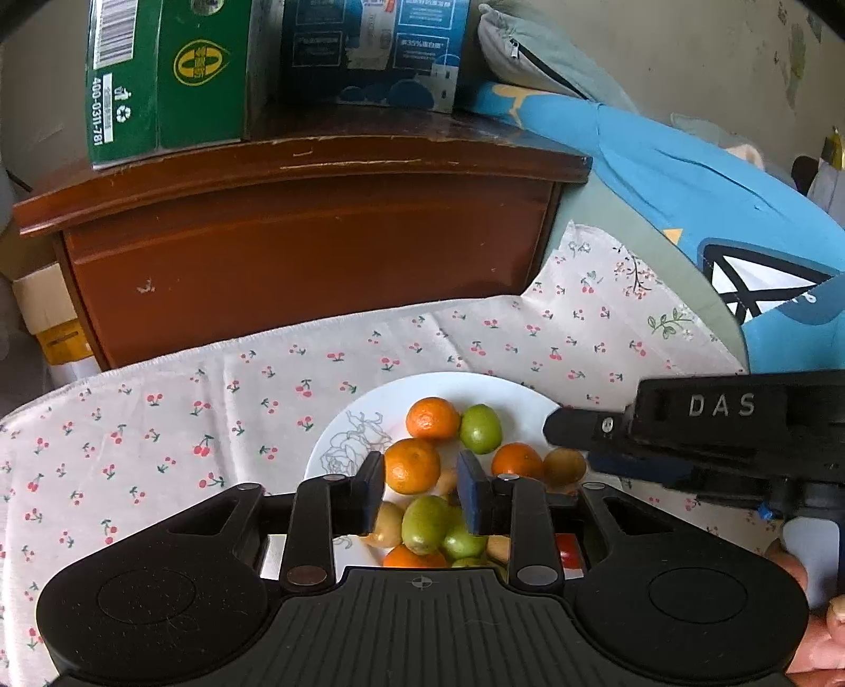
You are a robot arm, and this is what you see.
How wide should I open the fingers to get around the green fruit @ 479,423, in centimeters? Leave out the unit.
2.8
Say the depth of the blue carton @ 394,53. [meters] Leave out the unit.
0.372
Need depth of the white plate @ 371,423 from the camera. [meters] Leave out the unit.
0.260
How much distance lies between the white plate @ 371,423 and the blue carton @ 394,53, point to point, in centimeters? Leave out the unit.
43.7
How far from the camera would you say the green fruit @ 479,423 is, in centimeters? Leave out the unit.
24.8
